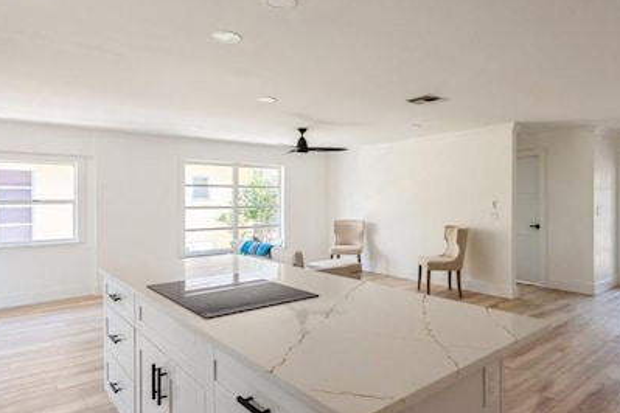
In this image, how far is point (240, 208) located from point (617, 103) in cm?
577

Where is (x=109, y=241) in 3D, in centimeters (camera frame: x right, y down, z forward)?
(-279, 49, 622)

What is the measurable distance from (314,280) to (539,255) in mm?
4975

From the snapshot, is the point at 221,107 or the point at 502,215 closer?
the point at 221,107

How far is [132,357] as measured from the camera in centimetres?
237

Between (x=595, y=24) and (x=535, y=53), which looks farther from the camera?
(x=535, y=53)

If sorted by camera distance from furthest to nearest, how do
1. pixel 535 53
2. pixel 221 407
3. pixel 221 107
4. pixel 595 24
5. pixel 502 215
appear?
1. pixel 502 215
2. pixel 221 107
3. pixel 535 53
4. pixel 595 24
5. pixel 221 407

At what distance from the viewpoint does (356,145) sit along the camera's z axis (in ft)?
23.8

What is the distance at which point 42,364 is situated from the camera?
3702 millimetres

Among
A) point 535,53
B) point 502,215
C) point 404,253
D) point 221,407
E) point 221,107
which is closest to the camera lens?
point 221,407

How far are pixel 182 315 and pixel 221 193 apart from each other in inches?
225

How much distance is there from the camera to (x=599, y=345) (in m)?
3.49

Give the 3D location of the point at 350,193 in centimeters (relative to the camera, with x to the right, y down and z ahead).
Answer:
(83, -26, 788)

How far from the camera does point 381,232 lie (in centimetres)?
722

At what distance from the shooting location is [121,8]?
218 centimetres

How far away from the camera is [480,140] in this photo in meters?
5.51

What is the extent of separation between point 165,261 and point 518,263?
17.7 ft

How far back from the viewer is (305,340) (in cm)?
138

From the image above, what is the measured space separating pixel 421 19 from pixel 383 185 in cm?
512

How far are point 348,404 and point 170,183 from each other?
6.23 meters

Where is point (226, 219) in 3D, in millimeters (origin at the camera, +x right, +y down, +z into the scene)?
(-1401, 223, 7356)

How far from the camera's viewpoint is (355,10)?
2060 mm

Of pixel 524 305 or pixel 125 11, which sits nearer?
pixel 125 11
